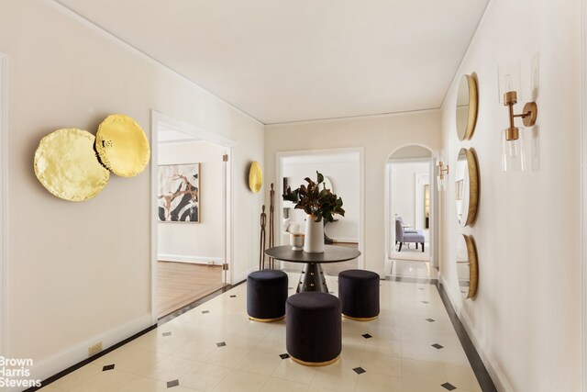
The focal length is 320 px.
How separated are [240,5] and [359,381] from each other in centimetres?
305

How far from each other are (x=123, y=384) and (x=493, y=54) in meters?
3.72

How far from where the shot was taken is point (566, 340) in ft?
4.49

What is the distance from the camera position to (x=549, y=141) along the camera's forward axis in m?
1.51

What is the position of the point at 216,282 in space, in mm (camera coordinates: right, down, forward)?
(-1274, 1434, 5246)

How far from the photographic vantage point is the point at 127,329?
3055 millimetres

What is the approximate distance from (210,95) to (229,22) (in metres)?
1.84

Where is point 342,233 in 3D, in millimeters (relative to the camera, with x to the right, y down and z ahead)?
(1646, 1261, 10578)

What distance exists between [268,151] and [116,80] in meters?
3.48

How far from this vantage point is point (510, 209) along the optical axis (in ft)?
6.69

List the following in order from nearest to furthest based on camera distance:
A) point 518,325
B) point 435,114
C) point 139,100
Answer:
point 518,325 → point 139,100 → point 435,114

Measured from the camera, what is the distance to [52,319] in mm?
2387

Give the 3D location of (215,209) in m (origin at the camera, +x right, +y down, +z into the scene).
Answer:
(-1.67, 0.29, 6.73)

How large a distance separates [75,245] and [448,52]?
3.97m

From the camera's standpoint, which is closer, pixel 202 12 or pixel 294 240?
pixel 202 12

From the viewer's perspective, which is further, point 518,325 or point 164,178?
point 164,178

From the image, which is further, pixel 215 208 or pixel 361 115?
pixel 215 208

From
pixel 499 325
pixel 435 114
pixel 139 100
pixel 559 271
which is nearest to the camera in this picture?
pixel 559 271

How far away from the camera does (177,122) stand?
374cm

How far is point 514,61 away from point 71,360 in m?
3.87

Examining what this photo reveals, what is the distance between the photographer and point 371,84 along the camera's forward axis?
413cm

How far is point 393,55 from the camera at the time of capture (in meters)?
3.34

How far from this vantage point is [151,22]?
2.72 m
